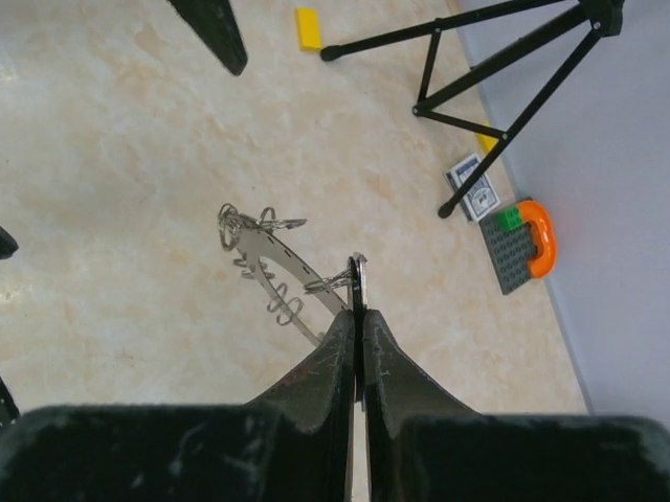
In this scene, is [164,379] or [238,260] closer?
[164,379]

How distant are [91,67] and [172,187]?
138 mm

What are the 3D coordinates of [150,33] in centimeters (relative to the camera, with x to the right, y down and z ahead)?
(-19.6, -23.2, 49.9)

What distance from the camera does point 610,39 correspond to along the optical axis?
56.6 centimetres

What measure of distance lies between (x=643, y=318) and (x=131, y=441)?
81.1 centimetres

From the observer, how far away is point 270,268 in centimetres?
53.8

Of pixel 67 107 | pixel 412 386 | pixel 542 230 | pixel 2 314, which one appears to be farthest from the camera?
pixel 542 230

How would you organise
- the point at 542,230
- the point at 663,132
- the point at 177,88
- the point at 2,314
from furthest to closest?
the point at 542,230, the point at 663,132, the point at 177,88, the point at 2,314

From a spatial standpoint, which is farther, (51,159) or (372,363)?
(51,159)

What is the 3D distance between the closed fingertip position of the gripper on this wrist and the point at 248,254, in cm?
39.3

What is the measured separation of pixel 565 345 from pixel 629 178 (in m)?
0.318

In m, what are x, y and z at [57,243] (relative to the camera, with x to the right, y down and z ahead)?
(-0.260, -0.007, 0.445)

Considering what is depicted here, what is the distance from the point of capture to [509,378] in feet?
2.300

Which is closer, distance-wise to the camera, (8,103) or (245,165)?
(8,103)

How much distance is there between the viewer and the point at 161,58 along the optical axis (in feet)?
1.649

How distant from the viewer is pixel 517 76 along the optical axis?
68.7cm

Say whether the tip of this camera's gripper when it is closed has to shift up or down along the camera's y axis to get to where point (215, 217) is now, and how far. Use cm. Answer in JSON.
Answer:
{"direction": "up", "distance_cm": 5.9}

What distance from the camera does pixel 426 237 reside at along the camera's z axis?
64.7 cm

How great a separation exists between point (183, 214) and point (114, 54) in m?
0.176

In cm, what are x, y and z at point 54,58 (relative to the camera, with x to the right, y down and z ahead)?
(-26.9, -18.7, 45.8)

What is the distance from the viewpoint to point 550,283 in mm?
767

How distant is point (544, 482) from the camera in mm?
29

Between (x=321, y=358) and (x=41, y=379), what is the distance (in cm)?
43.3

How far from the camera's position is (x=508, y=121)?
0.730 m

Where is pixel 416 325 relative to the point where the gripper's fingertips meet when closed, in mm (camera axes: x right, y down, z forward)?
(105, 83, 476)

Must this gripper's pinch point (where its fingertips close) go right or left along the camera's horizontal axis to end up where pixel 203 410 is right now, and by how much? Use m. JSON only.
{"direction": "left", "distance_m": 0.018}

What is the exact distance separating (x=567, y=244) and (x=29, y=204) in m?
0.734
